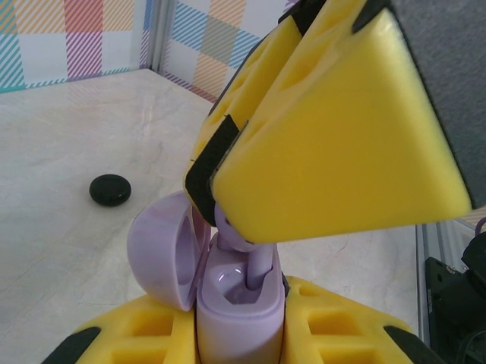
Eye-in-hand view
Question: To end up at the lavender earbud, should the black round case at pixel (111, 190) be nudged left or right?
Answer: right

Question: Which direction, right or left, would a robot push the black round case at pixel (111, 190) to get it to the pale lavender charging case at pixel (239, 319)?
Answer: right

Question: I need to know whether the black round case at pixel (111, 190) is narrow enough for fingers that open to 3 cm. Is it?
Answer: no

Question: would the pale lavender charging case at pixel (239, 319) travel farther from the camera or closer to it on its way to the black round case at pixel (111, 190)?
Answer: farther

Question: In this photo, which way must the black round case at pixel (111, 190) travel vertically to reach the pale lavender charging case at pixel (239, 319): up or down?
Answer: down

